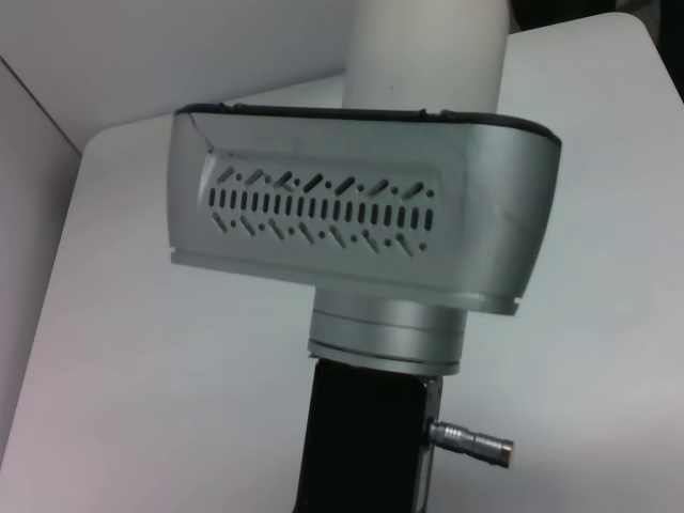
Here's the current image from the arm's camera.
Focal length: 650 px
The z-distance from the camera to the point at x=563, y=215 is 56.9 centimetres.
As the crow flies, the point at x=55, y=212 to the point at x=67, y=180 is 5.9 centimetres.
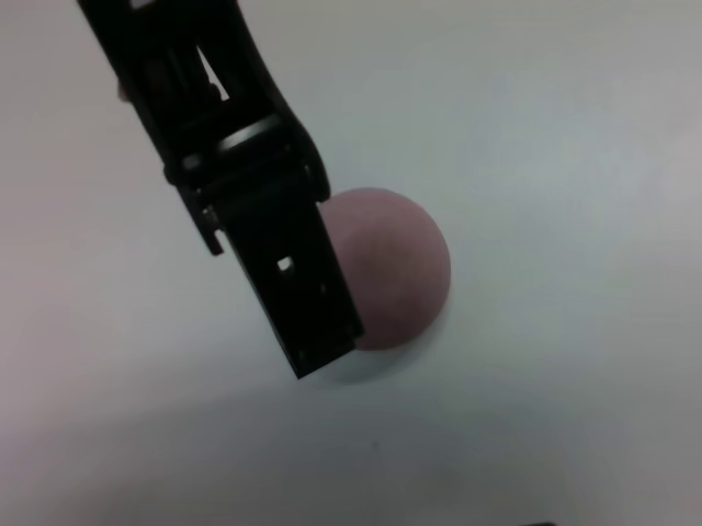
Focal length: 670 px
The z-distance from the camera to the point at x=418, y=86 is 34.7 centimetres.
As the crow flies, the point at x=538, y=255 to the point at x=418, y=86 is 10.6 centimetres.
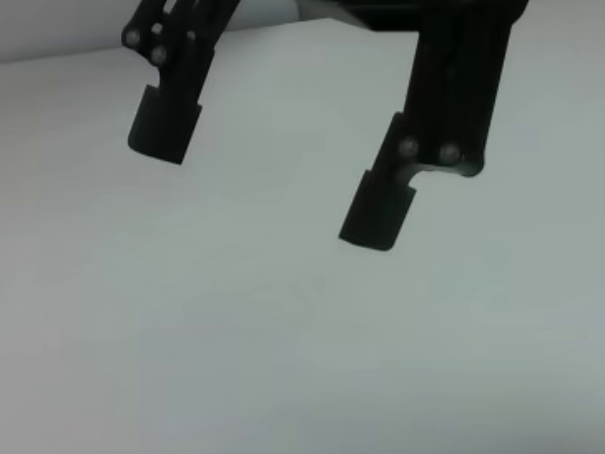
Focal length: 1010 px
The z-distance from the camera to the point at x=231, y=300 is 60.0 centimetres.
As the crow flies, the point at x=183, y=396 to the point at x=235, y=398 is 3.0 centimetres.
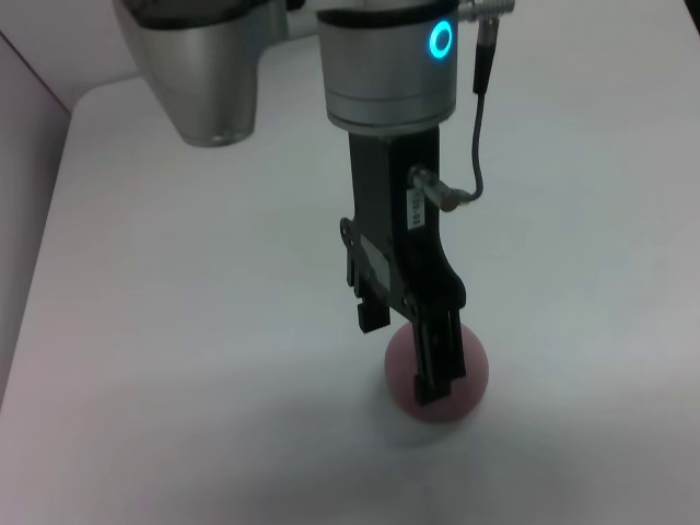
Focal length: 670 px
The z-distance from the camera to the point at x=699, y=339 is 49.1 centimetres.
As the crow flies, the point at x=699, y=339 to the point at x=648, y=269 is 6.3 centimetres.
